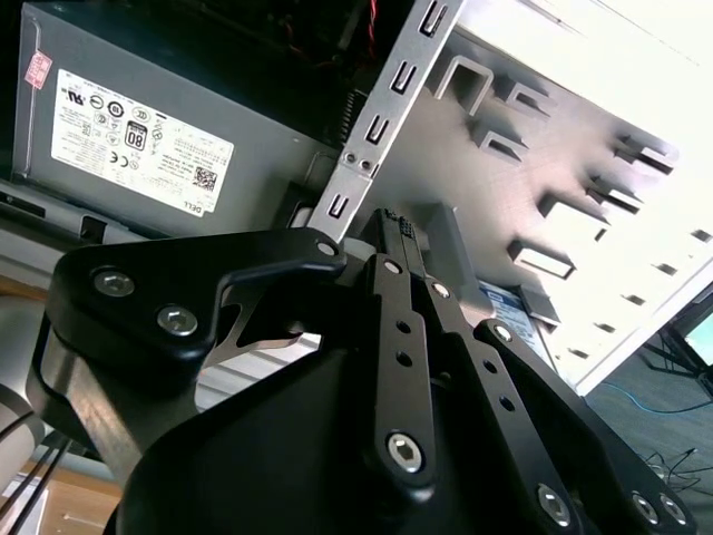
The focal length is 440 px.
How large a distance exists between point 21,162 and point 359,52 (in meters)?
0.17

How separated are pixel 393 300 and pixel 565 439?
0.05 meters

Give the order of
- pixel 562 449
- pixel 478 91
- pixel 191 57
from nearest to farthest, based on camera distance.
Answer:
pixel 562 449 → pixel 191 57 → pixel 478 91

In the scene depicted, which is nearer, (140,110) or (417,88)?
(417,88)

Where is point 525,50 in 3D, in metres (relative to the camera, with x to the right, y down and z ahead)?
(0.121, -0.152, 0.311)

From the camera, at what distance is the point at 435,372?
3.99 inches

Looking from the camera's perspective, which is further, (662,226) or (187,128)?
(662,226)

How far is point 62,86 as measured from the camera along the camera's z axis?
18.6 centimetres

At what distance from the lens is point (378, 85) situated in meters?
0.17

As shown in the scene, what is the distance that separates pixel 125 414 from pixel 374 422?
3.9 centimetres

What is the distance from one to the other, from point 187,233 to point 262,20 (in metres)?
0.17

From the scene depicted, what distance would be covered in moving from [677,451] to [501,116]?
6.703 feet

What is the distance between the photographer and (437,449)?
0.07 m

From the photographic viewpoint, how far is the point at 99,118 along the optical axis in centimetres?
19.3

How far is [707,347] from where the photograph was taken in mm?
1289

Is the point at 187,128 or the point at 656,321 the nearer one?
the point at 187,128

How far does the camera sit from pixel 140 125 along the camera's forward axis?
194 mm

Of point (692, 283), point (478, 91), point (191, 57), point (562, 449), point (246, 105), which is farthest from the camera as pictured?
point (692, 283)

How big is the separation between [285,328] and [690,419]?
208.2cm

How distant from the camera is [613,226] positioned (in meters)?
0.38

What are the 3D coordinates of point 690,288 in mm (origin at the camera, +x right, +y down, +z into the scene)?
(318, 22, 415)

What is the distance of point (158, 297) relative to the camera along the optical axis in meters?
0.08

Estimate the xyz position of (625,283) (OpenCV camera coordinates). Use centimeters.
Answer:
(25.6, 1.8, 41.5)
